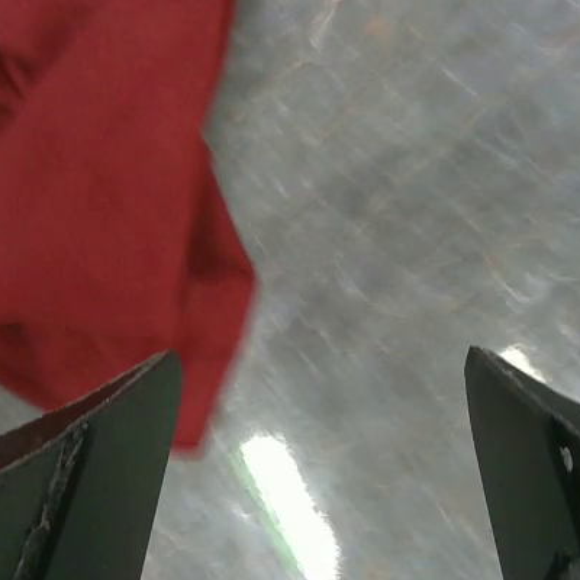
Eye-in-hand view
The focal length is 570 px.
(1) Along the gripper's pointing direction, would the red fabric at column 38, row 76 lie beyond a 30 cm advance? True or false?
Solution: False.
(2) The red fabric sits on which side of the fingers, left or right? Answer in a sentence.
Solution: To grasp the red fabric, the jaws have to slide left.
